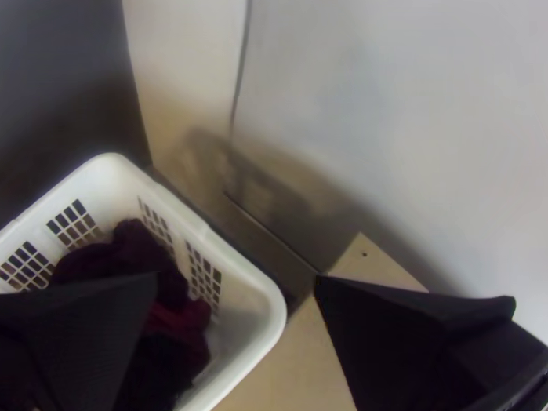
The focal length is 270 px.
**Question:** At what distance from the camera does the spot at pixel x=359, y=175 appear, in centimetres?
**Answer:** 48.1 cm.

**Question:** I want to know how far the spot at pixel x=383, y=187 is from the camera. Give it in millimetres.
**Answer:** 460 mm.

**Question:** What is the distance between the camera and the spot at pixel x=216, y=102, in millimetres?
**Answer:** 641 mm.

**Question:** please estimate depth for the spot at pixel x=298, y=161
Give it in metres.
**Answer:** 0.570 m.

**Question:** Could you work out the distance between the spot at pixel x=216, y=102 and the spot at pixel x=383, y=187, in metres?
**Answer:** 0.448 m.

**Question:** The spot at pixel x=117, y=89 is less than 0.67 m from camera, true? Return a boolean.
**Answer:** False

